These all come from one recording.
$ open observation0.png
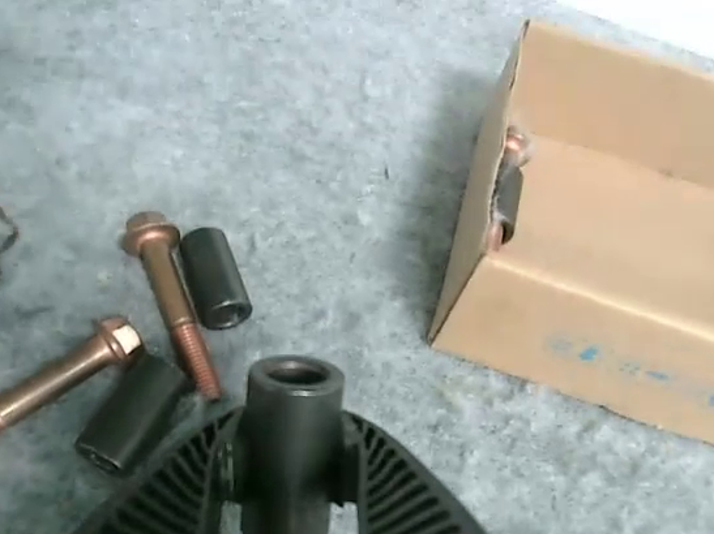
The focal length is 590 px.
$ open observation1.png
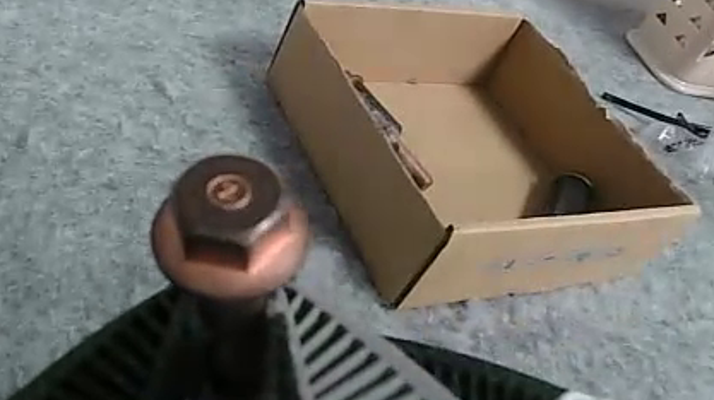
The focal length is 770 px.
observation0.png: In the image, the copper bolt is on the left.
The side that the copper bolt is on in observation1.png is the left.
